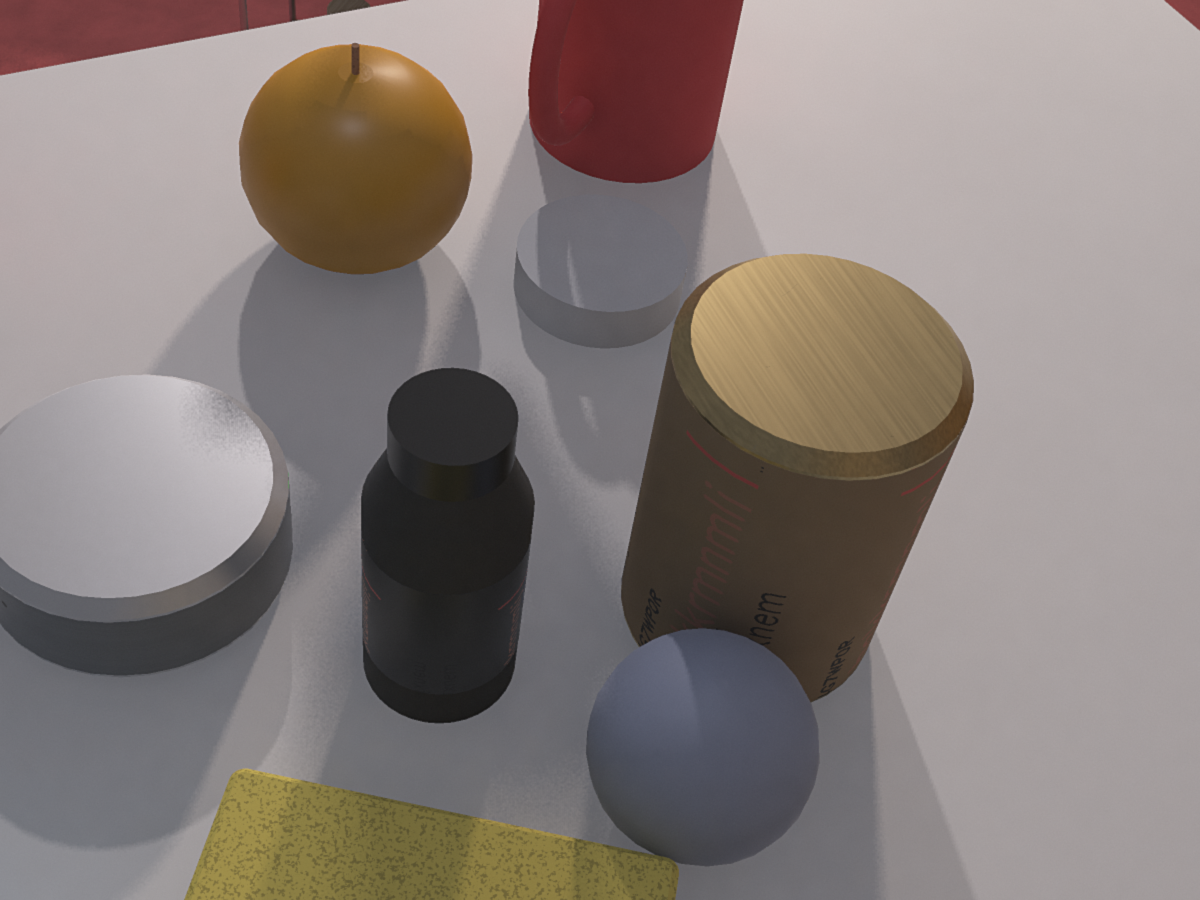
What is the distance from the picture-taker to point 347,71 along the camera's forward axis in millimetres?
483

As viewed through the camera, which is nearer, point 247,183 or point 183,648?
point 183,648

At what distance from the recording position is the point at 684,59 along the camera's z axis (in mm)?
535

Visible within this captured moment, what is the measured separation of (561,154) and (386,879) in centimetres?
30.1

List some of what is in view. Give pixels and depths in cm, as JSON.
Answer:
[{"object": "bottle", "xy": [445, 548], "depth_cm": 36.1}, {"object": "ball", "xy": [703, 747], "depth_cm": 35.9}]

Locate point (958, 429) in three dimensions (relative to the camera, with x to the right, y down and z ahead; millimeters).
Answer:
(84, -5, 361)

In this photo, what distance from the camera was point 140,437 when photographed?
1.392 feet

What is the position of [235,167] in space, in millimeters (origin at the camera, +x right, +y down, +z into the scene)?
(-131, -101, 554)

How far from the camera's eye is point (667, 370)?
0.374m

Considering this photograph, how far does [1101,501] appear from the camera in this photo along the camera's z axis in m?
0.495

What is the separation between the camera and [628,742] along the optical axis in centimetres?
36.6

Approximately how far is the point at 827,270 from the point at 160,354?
0.734 feet

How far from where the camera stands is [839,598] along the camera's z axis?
38.8cm

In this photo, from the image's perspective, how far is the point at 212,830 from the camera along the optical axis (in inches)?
14.33

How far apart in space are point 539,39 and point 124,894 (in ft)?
0.936

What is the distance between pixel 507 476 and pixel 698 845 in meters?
0.099

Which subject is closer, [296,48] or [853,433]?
[853,433]

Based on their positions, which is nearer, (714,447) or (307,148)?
(714,447)
